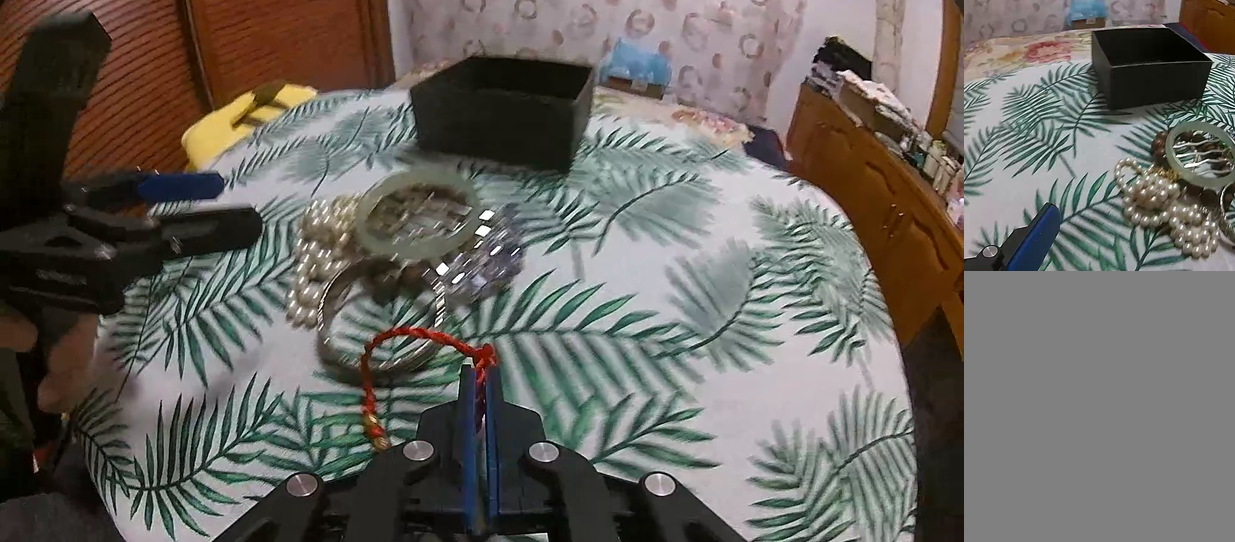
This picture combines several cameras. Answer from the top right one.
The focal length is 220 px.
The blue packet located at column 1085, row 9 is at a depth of 1.8m.
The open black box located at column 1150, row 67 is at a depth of 0.2m.
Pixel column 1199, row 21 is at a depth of 1.7m.
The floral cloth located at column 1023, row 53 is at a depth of 1.1m.
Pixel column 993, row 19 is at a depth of 1.7m.
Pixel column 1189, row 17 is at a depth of 1.9m.
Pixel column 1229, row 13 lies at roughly 1.3m from the camera.
